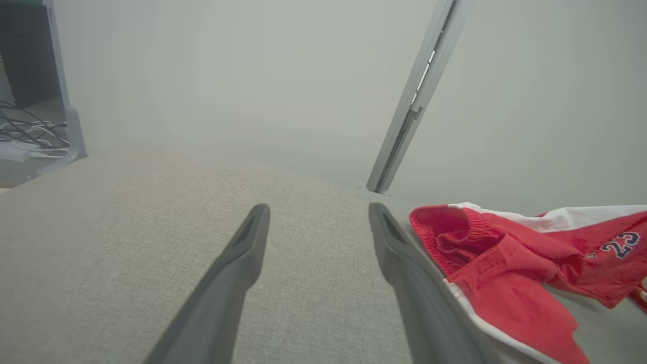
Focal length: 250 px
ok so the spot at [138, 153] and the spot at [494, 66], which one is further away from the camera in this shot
the spot at [494, 66]
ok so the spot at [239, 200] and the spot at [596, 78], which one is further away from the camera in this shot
the spot at [596, 78]
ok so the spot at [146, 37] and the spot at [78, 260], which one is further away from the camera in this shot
the spot at [146, 37]
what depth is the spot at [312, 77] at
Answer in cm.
approx. 63.7 cm
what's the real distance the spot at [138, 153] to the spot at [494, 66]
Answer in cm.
approx. 76.8 cm
